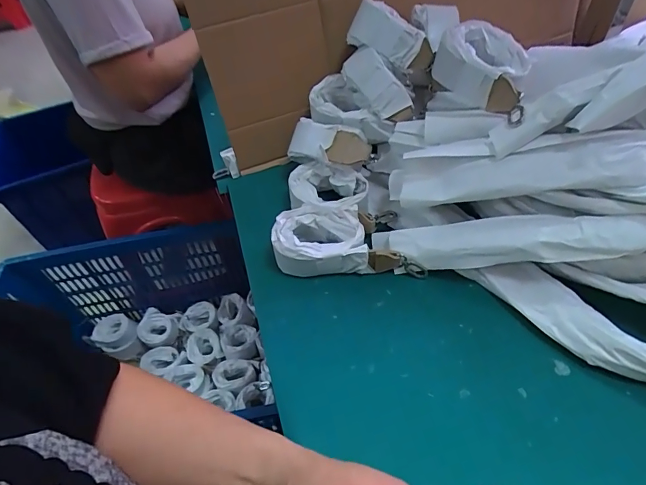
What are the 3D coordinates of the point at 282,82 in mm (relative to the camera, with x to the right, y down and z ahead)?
(-49, -196, 507)

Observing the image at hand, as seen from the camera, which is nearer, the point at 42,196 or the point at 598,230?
the point at 598,230

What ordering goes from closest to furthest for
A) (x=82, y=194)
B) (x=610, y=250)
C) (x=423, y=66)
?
(x=610, y=250)
(x=423, y=66)
(x=82, y=194)

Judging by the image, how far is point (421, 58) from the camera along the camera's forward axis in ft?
1.664

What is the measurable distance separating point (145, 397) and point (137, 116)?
691mm

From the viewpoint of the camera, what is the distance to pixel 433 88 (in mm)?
538

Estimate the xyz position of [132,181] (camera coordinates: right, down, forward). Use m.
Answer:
(-0.473, -0.152, 1.030)

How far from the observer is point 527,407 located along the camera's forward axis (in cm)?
38.2

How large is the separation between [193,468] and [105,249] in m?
0.888

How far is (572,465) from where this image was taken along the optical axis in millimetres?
355

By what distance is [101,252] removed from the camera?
1.043 meters

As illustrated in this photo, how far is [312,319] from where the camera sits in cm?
46.1

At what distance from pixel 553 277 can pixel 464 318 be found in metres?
0.105

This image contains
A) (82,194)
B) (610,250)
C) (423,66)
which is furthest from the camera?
(82,194)

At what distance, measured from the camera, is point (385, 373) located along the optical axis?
16.65 inches

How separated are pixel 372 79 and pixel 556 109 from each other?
211 mm

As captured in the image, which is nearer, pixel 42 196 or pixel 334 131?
pixel 334 131

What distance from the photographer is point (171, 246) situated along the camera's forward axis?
1.056 m

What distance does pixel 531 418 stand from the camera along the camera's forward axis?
0.377 meters

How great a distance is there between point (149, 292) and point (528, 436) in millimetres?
1084

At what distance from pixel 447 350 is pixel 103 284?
39.95 inches

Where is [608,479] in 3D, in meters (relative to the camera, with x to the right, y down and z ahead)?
(0.239, 0.198, 0.347)

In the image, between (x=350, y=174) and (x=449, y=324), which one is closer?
(x=449, y=324)
